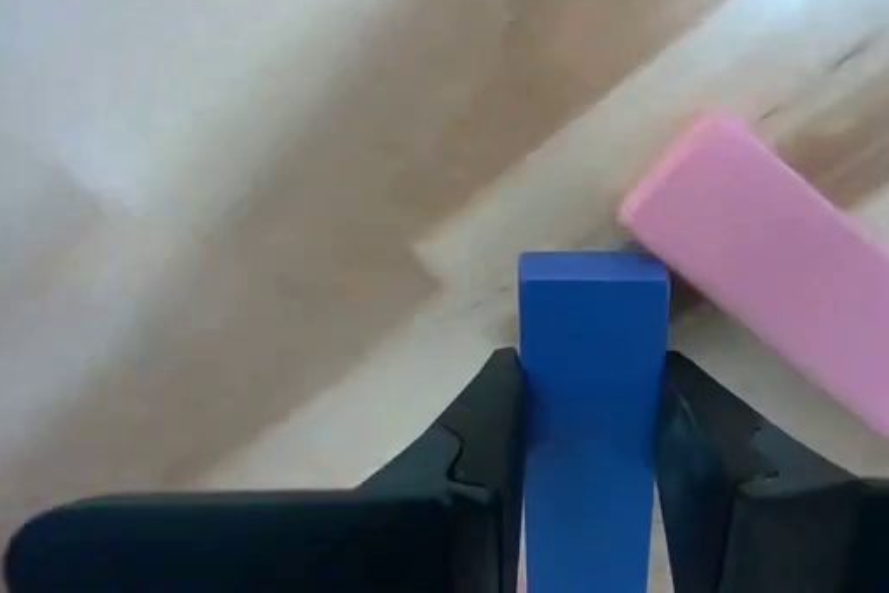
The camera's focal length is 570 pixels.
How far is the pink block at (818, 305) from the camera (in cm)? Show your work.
Physical size ≈ 2.6 cm
Endpoints: (778, 353), (872, 243)
Apparent size = sqrt((872 - 778)^2 + (353 - 243)^2) = 145 px
Depth = focal length * physical size / apparent size = 570 * 2.6 / 145 = 10.2 cm
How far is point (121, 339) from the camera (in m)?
0.14
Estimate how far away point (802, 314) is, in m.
0.10
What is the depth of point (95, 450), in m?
0.15
